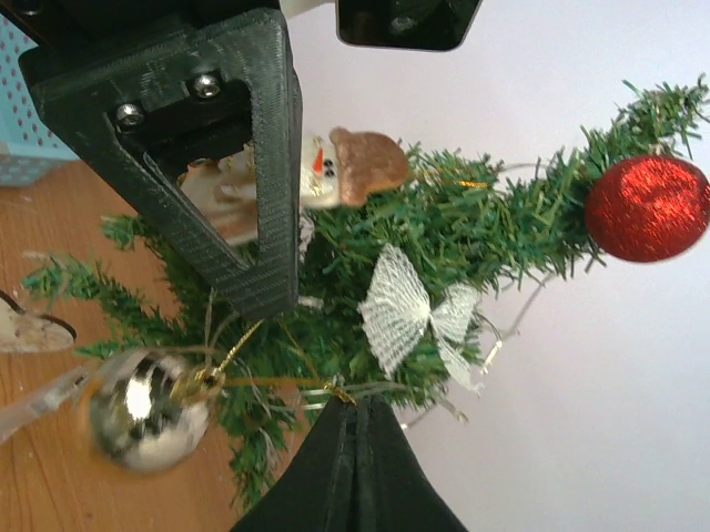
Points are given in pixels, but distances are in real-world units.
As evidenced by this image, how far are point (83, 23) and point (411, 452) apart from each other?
0.122m

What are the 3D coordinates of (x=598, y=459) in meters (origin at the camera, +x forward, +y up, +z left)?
(0.512, -0.233, -0.291)

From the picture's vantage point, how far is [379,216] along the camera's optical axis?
8.88 inches

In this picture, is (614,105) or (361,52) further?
(361,52)

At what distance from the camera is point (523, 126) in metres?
0.546

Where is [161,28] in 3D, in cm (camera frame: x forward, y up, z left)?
(10.9, 6.0, 4.9)

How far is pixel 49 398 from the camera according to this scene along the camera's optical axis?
0.858 ft

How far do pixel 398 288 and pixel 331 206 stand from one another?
51 millimetres

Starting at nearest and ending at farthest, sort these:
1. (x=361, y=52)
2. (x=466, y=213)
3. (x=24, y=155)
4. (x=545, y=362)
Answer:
(x=466, y=213) < (x=24, y=155) < (x=545, y=362) < (x=361, y=52)

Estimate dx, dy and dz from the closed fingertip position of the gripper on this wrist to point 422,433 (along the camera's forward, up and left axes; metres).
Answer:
(0.519, -0.209, -0.094)

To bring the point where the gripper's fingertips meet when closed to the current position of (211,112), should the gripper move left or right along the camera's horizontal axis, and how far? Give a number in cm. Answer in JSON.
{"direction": "left", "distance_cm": 4.2}

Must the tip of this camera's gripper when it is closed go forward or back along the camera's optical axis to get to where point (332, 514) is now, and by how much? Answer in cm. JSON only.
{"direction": "back", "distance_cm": 4.0}

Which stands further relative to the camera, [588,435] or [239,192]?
[588,435]

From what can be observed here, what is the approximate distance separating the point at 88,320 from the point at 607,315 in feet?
1.842

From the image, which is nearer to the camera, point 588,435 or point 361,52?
point 588,435

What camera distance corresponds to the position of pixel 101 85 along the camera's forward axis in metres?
0.106

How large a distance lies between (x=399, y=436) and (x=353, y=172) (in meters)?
0.146

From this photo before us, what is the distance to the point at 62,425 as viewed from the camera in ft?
1.177

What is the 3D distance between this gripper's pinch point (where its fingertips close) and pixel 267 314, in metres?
0.041

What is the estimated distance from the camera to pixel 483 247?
0.783ft

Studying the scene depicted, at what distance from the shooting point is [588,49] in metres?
0.512

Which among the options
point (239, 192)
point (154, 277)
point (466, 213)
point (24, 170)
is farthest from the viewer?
point (154, 277)

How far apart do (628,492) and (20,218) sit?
707 mm

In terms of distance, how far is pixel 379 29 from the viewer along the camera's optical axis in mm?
140

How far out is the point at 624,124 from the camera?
0.714 feet

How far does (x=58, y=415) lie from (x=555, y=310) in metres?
0.529

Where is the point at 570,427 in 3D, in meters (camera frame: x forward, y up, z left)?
(0.525, -0.200, -0.264)
